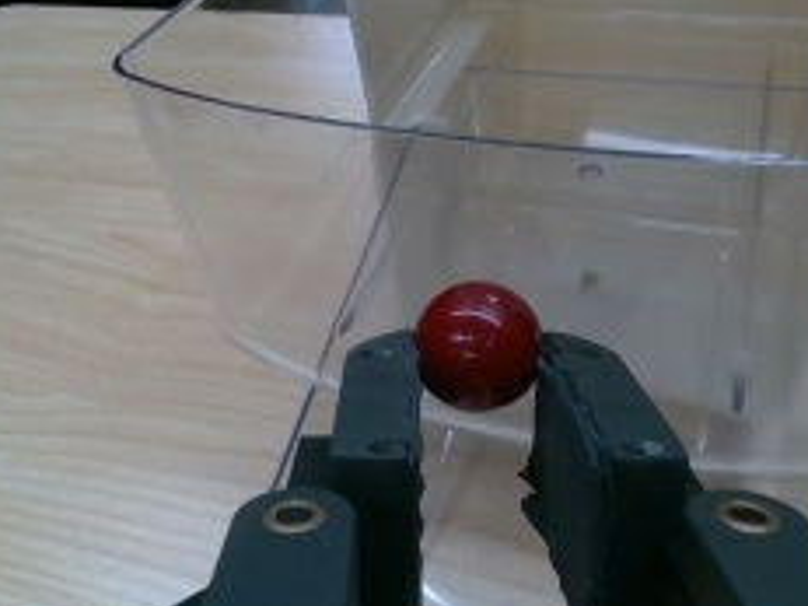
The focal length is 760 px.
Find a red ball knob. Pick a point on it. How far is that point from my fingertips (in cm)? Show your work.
Where the fingertips would meet: pixel (475, 394), depth ~ 11.2 cm
Red ball knob: pixel (473, 341), depth ~ 10.1 cm
Forward = object depth - fingertip depth = 10.1 - 11.2 = -1.1 cm
Right of the fingertips ~ -0.1 cm
Down from the fingertips ~ -0.8 cm
Total distance = sqrt(forward**2 + right**2 + down**2) = sqrt((-1.1)**2 + (-0.1)**2 + (-0.8)**2) = 1.4 cm
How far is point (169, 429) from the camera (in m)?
0.279
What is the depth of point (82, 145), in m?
0.432
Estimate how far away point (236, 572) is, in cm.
6.3
